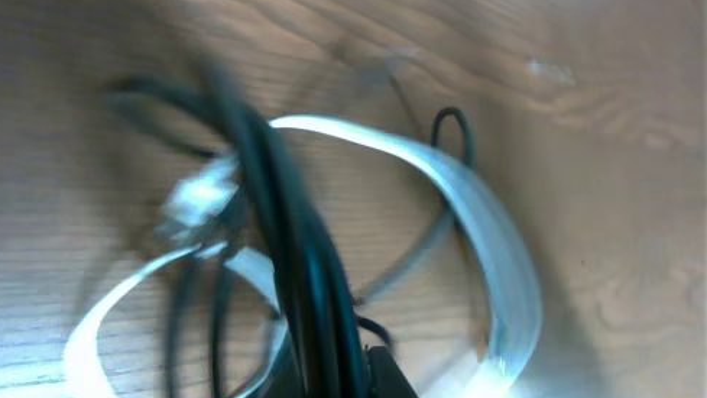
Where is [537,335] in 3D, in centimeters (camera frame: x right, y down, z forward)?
(16.4, 12.2, 42.1)

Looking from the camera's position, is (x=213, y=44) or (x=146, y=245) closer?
(x=146, y=245)

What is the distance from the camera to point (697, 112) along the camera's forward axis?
0.762 meters

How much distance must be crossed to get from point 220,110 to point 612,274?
1.588 feet

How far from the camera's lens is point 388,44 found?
12.06 inches

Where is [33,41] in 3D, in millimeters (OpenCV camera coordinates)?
(-124, -61, 179)

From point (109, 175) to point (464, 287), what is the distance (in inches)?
10.07

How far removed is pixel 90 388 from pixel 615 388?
1.800 feet

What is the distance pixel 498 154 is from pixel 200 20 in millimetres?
255

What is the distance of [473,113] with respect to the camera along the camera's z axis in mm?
365

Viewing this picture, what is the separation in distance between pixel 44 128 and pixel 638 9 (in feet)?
2.216

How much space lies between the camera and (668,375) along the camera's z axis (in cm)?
65.3

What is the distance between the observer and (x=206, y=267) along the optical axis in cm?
22.0

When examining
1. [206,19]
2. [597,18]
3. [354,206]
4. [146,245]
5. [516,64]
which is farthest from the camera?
[597,18]

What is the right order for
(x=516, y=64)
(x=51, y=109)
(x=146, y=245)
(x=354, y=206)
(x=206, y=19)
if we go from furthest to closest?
1. (x=516, y=64)
2. (x=354, y=206)
3. (x=206, y=19)
4. (x=146, y=245)
5. (x=51, y=109)

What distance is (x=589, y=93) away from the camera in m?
0.500

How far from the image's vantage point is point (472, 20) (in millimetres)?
368

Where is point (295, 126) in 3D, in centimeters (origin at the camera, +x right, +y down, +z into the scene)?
(-3.2, -3.9, 25.7)

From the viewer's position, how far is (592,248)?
498 millimetres

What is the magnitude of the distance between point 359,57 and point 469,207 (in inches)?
5.66

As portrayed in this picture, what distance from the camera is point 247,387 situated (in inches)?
9.15

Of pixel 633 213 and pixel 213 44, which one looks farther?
pixel 633 213

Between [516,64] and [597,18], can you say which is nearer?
[516,64]
